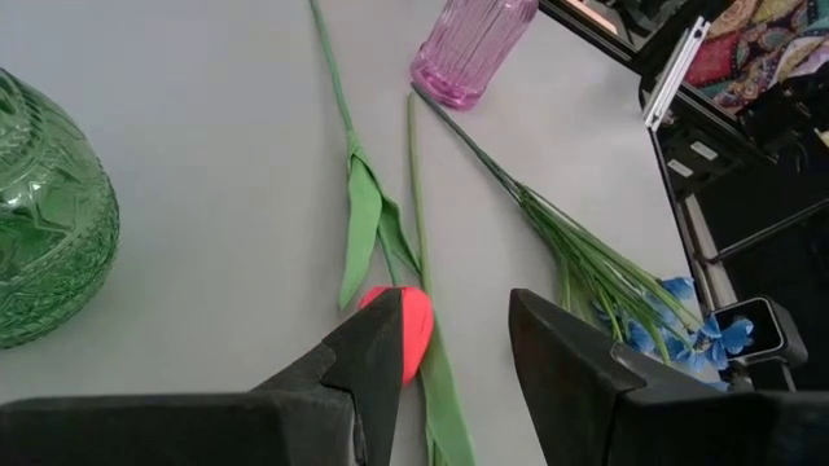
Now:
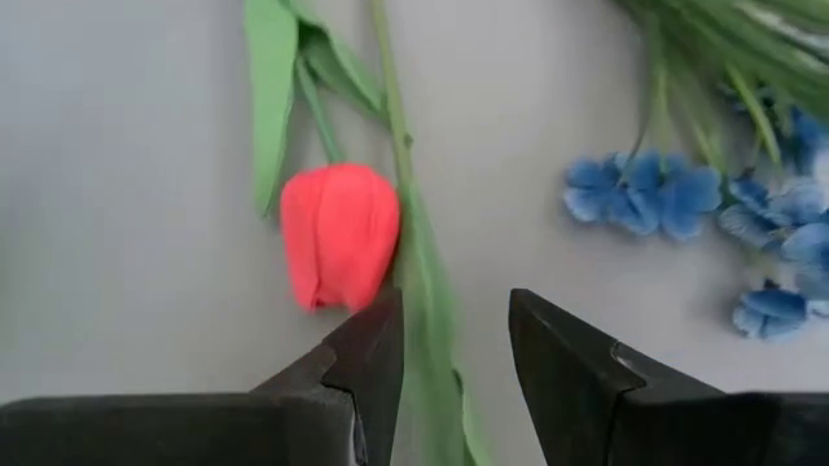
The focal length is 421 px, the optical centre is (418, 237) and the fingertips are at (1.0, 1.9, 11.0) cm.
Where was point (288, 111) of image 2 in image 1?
[371, 248]
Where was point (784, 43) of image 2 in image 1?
[627, 288]
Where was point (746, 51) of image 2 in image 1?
[609, 288]
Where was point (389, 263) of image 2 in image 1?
[422, 358]
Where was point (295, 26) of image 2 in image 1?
[381, 201]
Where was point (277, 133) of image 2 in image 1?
[365, 258]
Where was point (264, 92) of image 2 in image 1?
[361, 233]
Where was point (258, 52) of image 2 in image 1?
[360, 209]
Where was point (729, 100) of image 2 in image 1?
[599, 312]
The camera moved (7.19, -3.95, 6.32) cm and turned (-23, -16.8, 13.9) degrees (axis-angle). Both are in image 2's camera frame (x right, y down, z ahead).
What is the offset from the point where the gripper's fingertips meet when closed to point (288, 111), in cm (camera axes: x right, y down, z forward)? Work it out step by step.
Same point in image 1: (371, 248)
Lens distortion: small
Corrected for the turn = (371, 248) rotated by (23, 16.8, -13.9) degrees = (479, 67)
Parallax in x = 479 - 288 = 191 px
Pixels from centre = 479 - 418 = 61 px
Depth = (focal length * move right - pixels from centre * move ahead) / parallax = (421 * 7.19 - 61 * 6.32) / 191 = (3026.99 - 385.52) / 191 = 2641.47 / 191 = 13.8 cm
Right of the camera = (x - centre x) * depth / focal length = (288 - 418) * 13.8 / 421 = -4.3 cm
Down from the camera = (y - centre y) * depth / focal length = (111 - 237) * 13.8 / 421 = -4.1 cm
From the fingertips = (right, down, depth) - fingertips = (-4.3, -4.1, 13.8) - (1.0, 1.9, 11.0) = (-5.3, -6.0, 2.8) cm
Between the fingers? no
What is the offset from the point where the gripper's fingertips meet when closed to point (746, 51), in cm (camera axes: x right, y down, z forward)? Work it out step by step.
Same point in image 1: (609, 288)
Lens distortion: small
Corrected for the turn = (609, 288) rotated by (23, 16.8, -13.9) degrees = (792, 27)
Parallax in x = 792 - 746 = 46 px
Pixels from centre = 792 - 418 = 374 px
Depth = (focal length * move right - pixels from centre * move ahead) / parallax = (421 * 7.19 - 374 * 6.32) / 46 = (3026.99 - 2363.68) / 46 = 663.31 / 46 = 14.4 cm
Right of the camera = (x - centre x) * depth / focal length = (746 - 418) * 14.4 / 421 = 11.2 cm
Down from the camera = (y - centre y) * depth / focal length = (51 - 237) * 14.4 / 421 = -6.4 cm
From the fingertips = (right, down, depth) - fingertips = (11.2, -6.4, 14.4) - (1.0, 1.9, 11.0) = (10.2, -8.3, 3.4) cm
Between the fingers? no
